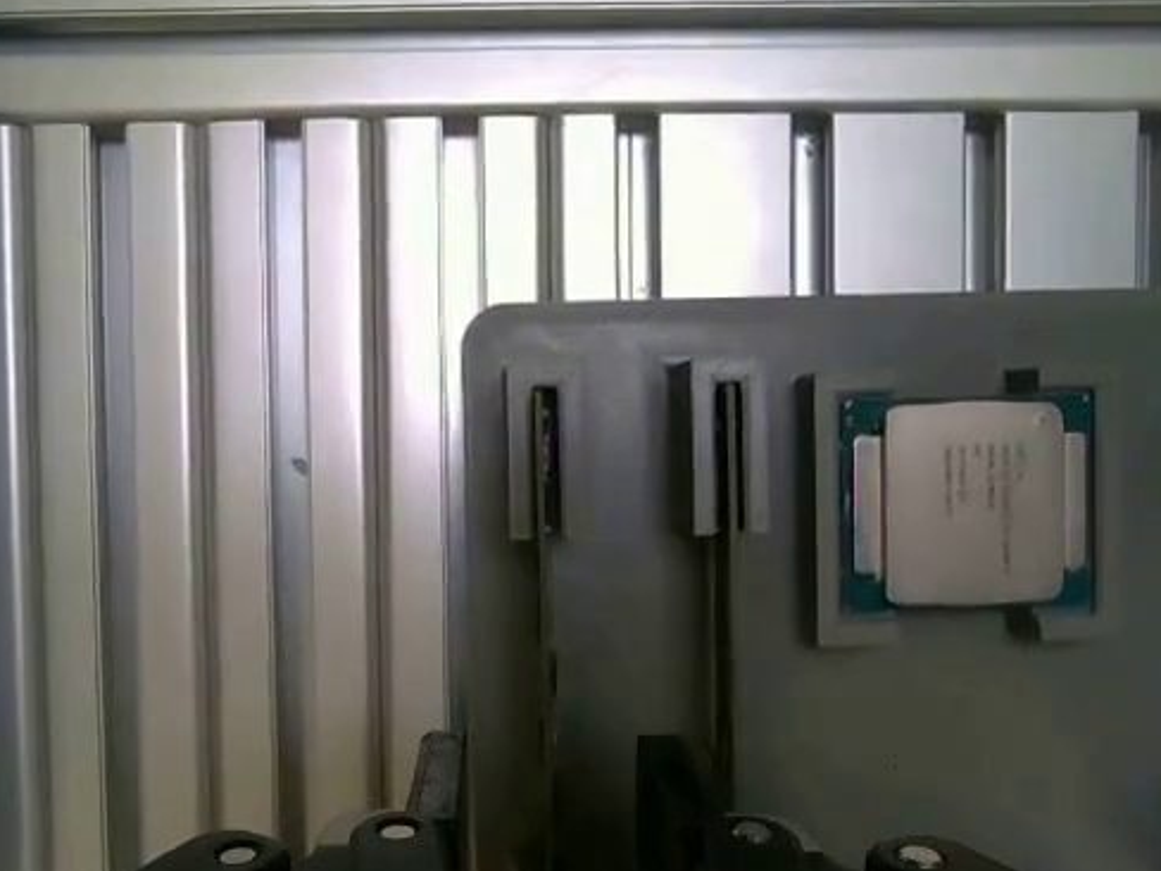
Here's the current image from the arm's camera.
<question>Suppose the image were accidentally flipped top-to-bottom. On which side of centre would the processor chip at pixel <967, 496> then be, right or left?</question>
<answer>right</answer>
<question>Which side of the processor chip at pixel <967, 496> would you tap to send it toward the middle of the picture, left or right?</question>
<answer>right</answer>
